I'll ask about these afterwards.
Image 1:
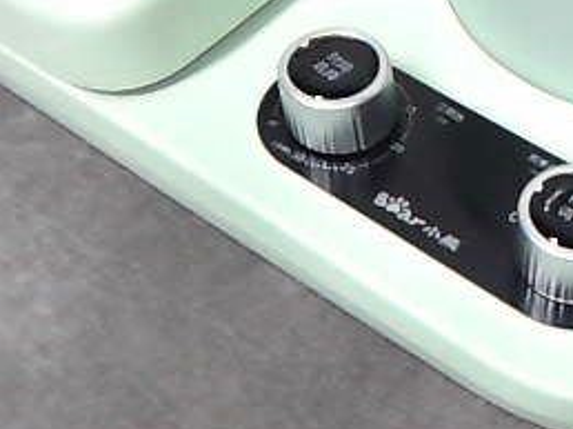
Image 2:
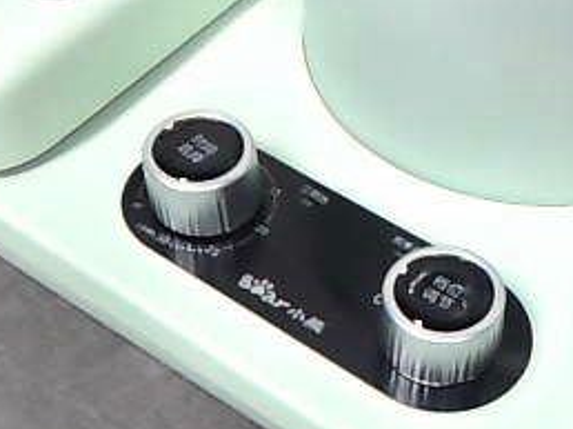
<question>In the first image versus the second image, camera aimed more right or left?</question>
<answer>left</answer>
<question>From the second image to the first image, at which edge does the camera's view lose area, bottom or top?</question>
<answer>top</answer>
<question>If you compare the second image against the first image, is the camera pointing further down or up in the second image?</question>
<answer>up</answer>
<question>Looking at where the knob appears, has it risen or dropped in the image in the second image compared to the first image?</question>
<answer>dropped</answer>
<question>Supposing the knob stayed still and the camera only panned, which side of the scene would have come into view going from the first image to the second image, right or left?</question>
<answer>right</answer>
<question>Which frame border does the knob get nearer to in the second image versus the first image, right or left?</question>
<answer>left</answer>
